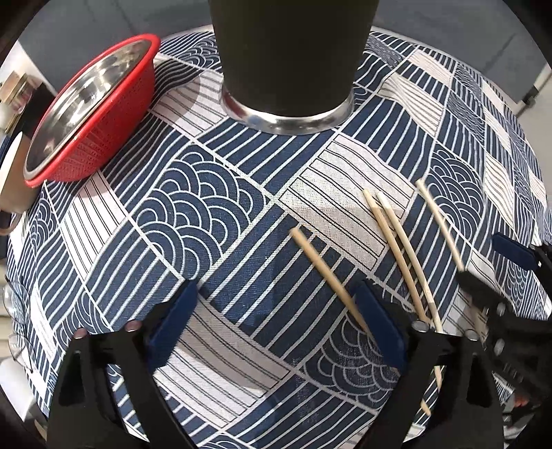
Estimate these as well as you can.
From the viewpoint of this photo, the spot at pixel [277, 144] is 140 mm away.
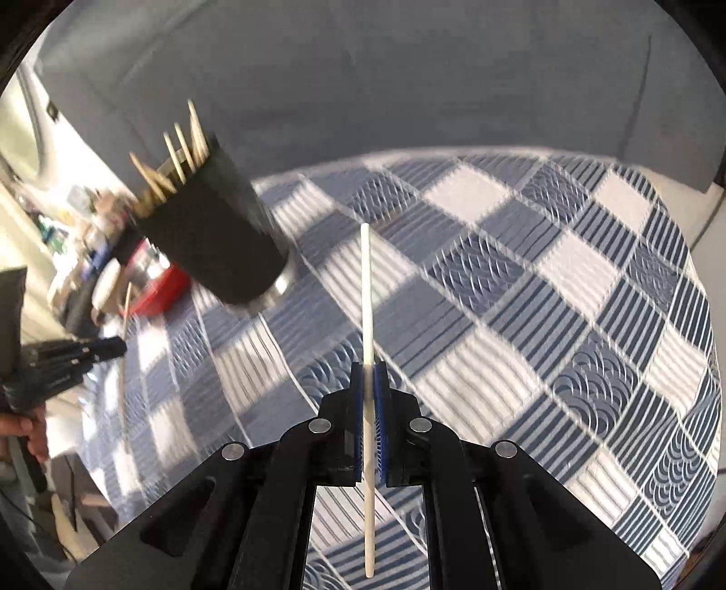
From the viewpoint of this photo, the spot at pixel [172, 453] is 234 mm away.
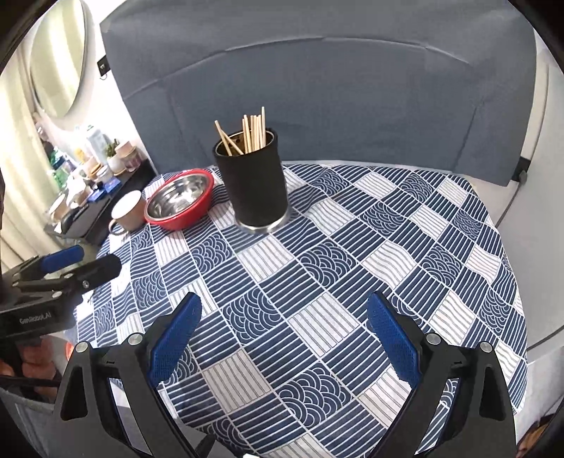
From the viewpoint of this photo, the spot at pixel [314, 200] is 436 mm away.
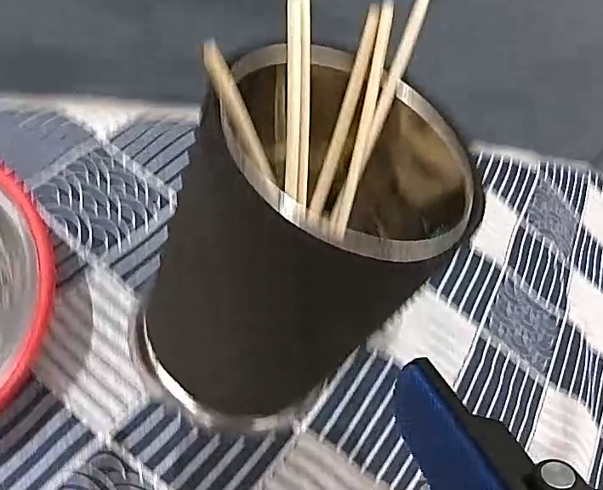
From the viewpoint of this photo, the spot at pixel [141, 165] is 347 mm away.
